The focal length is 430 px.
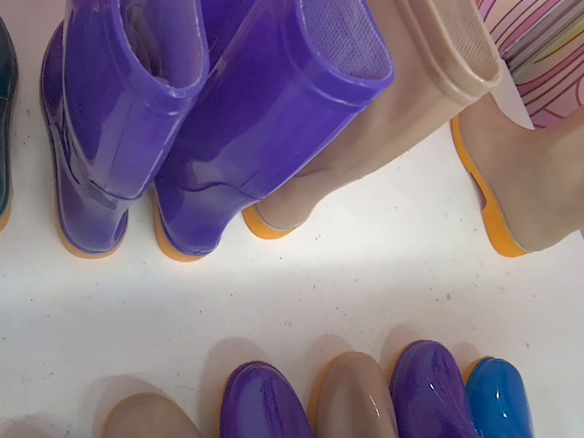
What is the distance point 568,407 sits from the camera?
1.880 feet

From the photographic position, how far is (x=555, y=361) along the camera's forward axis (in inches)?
23.50

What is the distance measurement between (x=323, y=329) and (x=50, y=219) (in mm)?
284

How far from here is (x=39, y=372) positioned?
31.5 centimetres

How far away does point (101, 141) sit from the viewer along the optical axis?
0.665 feet

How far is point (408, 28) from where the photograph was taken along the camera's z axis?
10.21 inches

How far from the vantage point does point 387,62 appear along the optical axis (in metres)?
0.207

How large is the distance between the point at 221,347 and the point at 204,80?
28.4 cm

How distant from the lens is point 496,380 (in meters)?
0.473

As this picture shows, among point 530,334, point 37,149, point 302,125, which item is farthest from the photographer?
point 530,334

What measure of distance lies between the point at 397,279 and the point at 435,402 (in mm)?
142

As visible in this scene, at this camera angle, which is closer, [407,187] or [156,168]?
[156,168]

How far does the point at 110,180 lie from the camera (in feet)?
0.755

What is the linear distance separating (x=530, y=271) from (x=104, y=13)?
643 millimetres

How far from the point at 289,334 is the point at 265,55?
28.3 cm

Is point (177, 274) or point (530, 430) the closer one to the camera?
point (177, 274)

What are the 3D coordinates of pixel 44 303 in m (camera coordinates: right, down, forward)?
(-0.208, 0.067, 0.336)

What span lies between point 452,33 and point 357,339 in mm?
304

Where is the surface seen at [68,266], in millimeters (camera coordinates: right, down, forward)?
(-197, 39, 357)

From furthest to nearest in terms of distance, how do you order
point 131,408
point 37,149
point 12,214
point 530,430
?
point 530,430, point 37,149, point 12,214, point 131,408

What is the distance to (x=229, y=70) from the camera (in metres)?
0.248

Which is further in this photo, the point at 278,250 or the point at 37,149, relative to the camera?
the point at 278,250

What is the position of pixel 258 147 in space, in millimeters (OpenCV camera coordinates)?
(-20, -37, 246)
